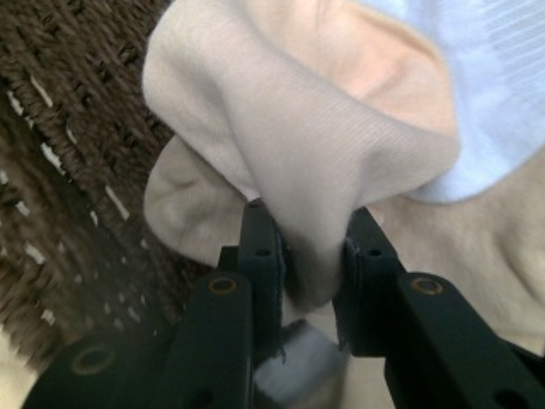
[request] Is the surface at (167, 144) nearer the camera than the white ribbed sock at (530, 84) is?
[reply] no
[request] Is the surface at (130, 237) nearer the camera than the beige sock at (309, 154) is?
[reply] no
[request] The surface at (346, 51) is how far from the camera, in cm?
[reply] The surface at (346, 51) sits about 9.6cm away.
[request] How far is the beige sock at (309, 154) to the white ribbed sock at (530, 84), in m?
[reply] 0.076m or so.
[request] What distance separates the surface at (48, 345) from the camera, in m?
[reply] About 0.096m from the camera.
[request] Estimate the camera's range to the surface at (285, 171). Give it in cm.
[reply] I'd say 8.8cm.
